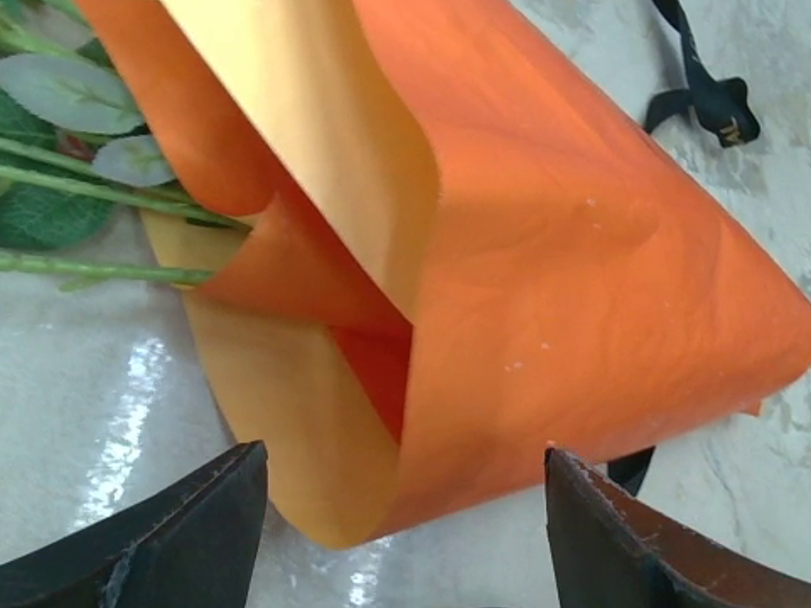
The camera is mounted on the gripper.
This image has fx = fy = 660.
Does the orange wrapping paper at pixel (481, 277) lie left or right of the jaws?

Right.

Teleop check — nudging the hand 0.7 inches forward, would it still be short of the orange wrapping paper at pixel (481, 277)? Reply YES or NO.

YES.

